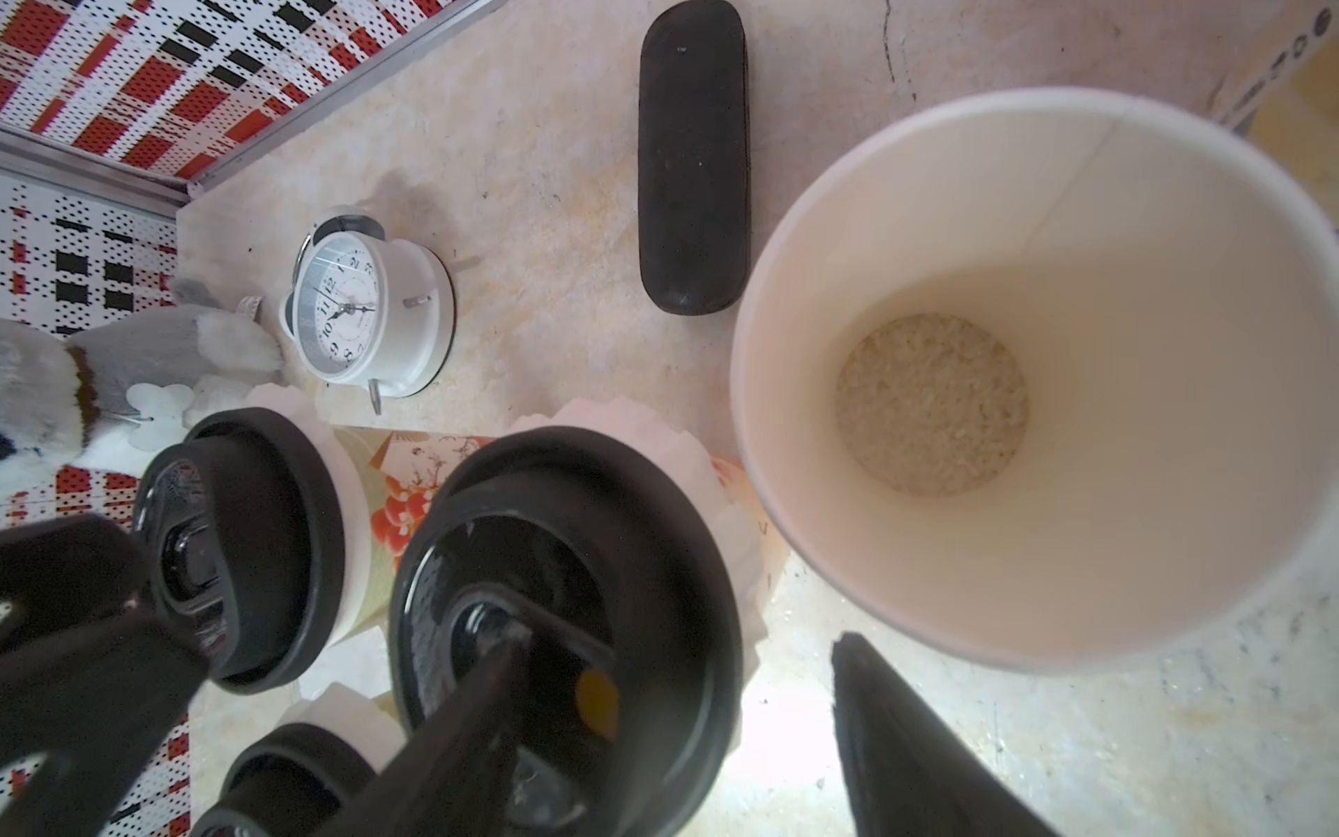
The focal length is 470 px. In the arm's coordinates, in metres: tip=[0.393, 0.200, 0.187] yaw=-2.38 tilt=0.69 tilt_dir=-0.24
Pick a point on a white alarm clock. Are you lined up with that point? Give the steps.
White alarm clock: at (369, 306)
Where the gripper would land, going straight down: (677, 679)
Error right in the picture ≈ -0.298 m
Error up in the picture ≈ 0.145 m
Picture right, in the arm's axes = (cos(yaw), sin(yaw)) = (cos(-2.38), sin(-2.38)) = (-0.724, -0.690)
Picture up, in the arm's axes = (-sin(yaw), cos(yaw)) = (0.690, -0.724)
Move = error right * picture right + error up * picture up = -0.298 * (-0.724, -0.690) + 0.145 * (0.690, -0.724) = (0.316, 0.101) m
Target = tip + move = (0.393, 0.200) + (0.316, 0.101) = (0.709, 0.301) m
Length of the move = sqrt(0.316^2 + 0.101^2) = 0.332 m
Lined up (within 0.02 m)? 0.332 >= 0.02, so no
